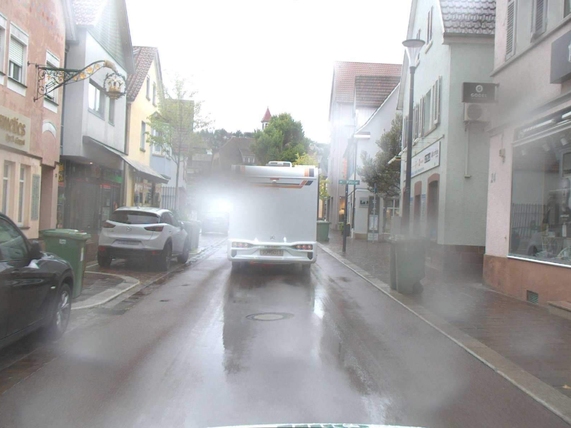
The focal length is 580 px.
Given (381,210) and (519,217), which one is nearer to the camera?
(519,217)

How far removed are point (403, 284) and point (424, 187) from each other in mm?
9112

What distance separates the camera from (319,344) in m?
13.9

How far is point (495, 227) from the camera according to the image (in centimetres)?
1252

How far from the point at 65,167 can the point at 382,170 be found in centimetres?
1641

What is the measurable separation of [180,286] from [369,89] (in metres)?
32.7

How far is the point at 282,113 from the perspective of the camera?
58075 millimetres

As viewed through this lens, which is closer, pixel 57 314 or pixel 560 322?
pixel 57 314

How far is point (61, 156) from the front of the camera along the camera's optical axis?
845 inches

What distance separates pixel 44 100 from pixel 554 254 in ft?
52.7

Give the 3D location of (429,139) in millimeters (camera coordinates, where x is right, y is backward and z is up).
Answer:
(4799, -19077, 2340)

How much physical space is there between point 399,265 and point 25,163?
40.5 ft

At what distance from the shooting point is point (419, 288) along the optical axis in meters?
11.3

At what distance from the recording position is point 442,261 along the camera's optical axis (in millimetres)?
16630

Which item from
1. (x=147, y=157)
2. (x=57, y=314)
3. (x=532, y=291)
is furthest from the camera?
(x=147, y=157)

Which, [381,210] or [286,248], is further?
[381,210]

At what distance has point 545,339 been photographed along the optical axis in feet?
22.6

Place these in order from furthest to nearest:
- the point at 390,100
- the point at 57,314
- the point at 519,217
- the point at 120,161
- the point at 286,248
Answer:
the point at 390,100 > the point at 120,161 > the point at 286,248 > the point at 519,217 > the point at 57,314

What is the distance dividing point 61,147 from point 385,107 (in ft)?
71.4

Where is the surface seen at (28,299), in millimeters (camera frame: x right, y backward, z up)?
(-2555, -5771, -809)

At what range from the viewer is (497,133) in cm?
1266

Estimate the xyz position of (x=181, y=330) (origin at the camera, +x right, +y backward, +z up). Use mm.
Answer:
(-1341, -7436, -1430)

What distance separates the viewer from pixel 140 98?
30.6 m
